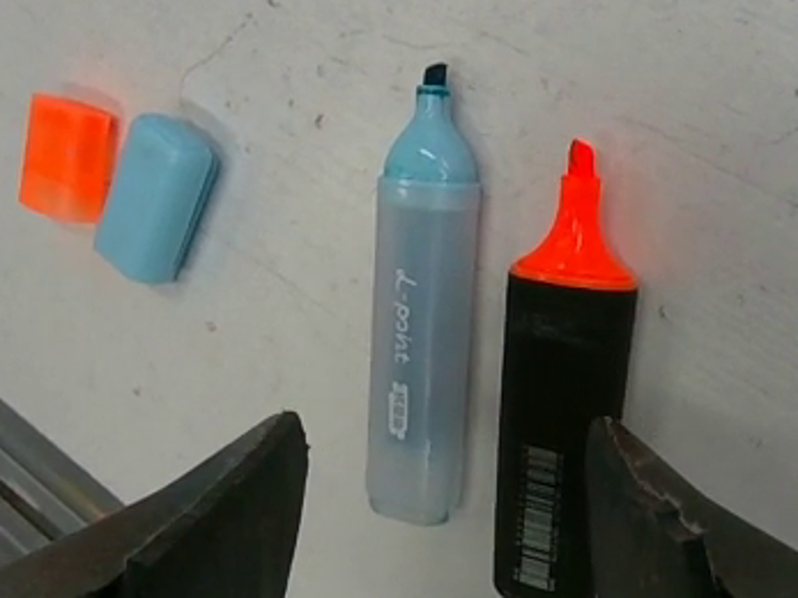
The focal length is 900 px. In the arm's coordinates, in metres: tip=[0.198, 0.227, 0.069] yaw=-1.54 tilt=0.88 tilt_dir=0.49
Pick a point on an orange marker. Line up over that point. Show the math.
Orange marker: at (569, 295)
Where the gripper would land: (545, 397)
Offset right in the image ≈ 0.006 m
Offset up in the image ≈ 0.022 m
Image right, in the arm's axes = (cos(yaw), sin(yaw)) = (cos(-1.54), sin(-1.54)) = (0.031, -1.000)
Image up, in the arm's axes = (-sin(yaw), cos(yaw)) = (1.000, 0.031)
Move = offset right · image right + offset up · image up = 0.006 · (0.031, -1.000) + 0.022 · (1.000, 0.031) = (0.022, -0.005) m
Goal = tip + move = (0.198, 0.227) + (0.022, -0.005) = (0.220, 0.222) m
Length of the move = √(0.022² + (-0.005)²) = 0.023 m
Lined up before the move (within 0.02 m)? 0.023 ≥ 0.02, so no
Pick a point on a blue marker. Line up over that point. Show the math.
Blue marker: at (426, 185)
Where the gripper would land: (545, 397)
Offset right in the image ≈ -0.028 m
Offset up in the image ≈ 0.044 m
Image right, in the arm's axes = (cos(yaw), sin(yaw)) = (cos(-1.54), sin(-1.54)) = (0.031, -1.000)
Image up, in the arm's axes = (-sin(yaw), cos(yaw)) = (1.000, 0.031)
Move = offset right · image right + offset up · image up = -0.028 · (0.031, -1.000) + 0.044 · (1.000, 0.031) = (0.043, 0.029) m
Goal = tip + move = (0.198, 0.227) + (0.043, 0.029) = (0.241, 0.256) m
Length of the move = √(0.043² + 0.029²) = 0.052 m
Lined up before the move (within 0.02 m)? 0.052 ≥ 0.02, so no
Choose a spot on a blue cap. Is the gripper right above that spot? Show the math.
Blue cap: at (166, 164)
Where the gripper would land: (545, 397)
Offset right in the image ≈ -0.101 m
Offset up in the image ≈ 0.050 m
Image right, in the arm's axes = (cos(yaw), sin(yaw)) = (cos(-1.54), sin(-1.54)) = (0.031, -1.000)
Image up, in the arm's axes = (-sin(yaw), cos(yaw)) = (1.000, 0.031)
Move = offset right · image right + offset up · image up = -0.101 · (0.031, -1.000) + 0.050 · (1.000, 0.031) = (0.047, 0.103) m
Goal = tip + move = (0.198, 0.227) + (0.047, 0.103) = (0.245, 0.330) m
Length of the move = √(0.047² + 0.103²) = 0.113 m
Lined up (within 0.02 m)? 0.113 ≥ 0.02, so no
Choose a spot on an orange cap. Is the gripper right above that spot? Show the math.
Orange cap: at (70, 134)
Where the gripper would land: (545, 397)
Offset right in the image ≈ -0.143 m
Offset up in the image ≈ 0.059 m
Image right, in the arm's axes = (cos(yaw), sin(yaw)) = (cos(-1.54), sin(-1.54)) = (0.031, -1.000)
Image up, in the arm's axes = (-sin(yaw), cos(yaw)) = (1.000, 0.031)
Move = offset right · image right + offset up · image up = -0.143 · (0.031, -1.000) + 0.059 · (1.000, 0.031) = (0.055, 0.145) m
Goal = tip + move = (0.198, 0.227) + (0.055, 0.145) = (0.253, 0.372) m
Length of the move = √(0.055² + 0.145²) = 0.155 m
Lined up (within 0.02 m)? 0.155 ≥ 0.02, so no
